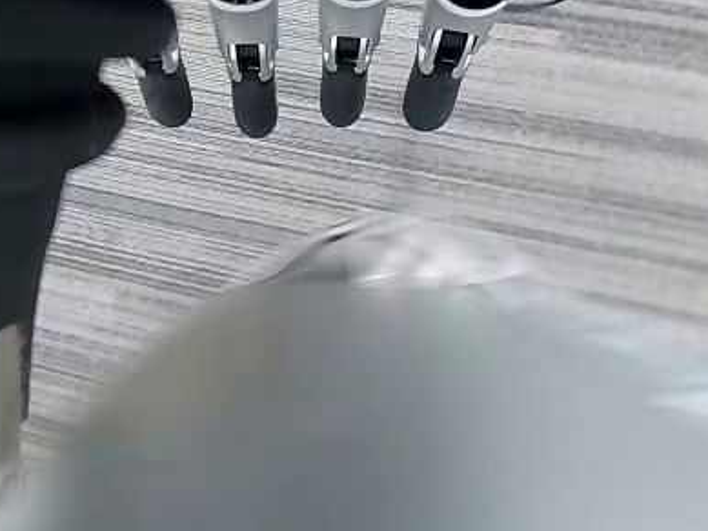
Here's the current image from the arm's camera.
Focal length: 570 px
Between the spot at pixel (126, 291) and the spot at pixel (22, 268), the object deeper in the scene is the spot at pixel (126, 291).
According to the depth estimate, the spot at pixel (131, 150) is 64.6 centimetres from the camera.
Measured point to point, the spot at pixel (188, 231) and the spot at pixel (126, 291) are 10.0 centimetres apart.
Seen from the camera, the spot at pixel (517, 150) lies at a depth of 65.5 centimetres.
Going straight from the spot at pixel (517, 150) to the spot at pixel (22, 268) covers 64.0 centimetres.
